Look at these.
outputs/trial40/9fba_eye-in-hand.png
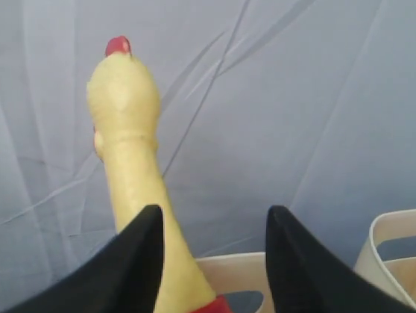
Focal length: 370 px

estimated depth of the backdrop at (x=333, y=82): 362 millimeters
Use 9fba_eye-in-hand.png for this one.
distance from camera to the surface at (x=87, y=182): 348 millimeters
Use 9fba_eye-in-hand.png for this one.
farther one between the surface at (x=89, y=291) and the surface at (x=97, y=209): the surface at (x=97, y=209)
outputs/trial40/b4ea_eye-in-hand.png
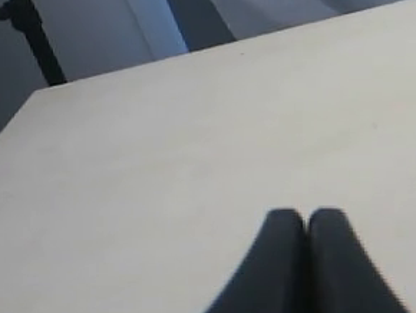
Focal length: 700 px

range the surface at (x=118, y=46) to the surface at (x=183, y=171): 670 millimeters
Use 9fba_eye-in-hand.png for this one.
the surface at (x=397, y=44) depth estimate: 357 millimeters
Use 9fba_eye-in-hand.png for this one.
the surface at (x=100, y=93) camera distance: 197 millimeters
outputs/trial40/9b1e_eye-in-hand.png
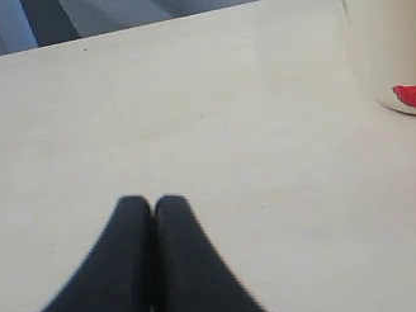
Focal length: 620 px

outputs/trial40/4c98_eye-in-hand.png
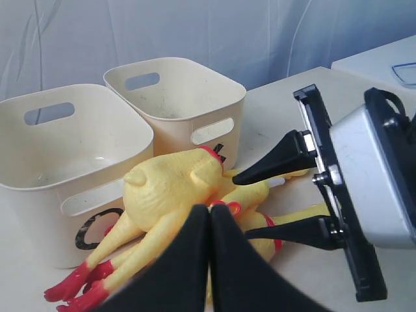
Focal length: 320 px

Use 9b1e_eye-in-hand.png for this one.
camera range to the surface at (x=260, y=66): 558 millimeters
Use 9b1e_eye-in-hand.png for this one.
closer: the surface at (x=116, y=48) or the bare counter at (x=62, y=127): the bare counter at (x=62, y=127)
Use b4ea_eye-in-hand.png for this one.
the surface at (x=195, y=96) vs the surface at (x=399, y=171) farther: the surface at (x=195, y=96)
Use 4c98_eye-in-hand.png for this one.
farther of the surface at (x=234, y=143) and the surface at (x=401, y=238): the surface at (x=234, y=143)
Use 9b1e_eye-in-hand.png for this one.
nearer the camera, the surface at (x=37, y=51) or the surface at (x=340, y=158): the surface at (x=340, y=158)
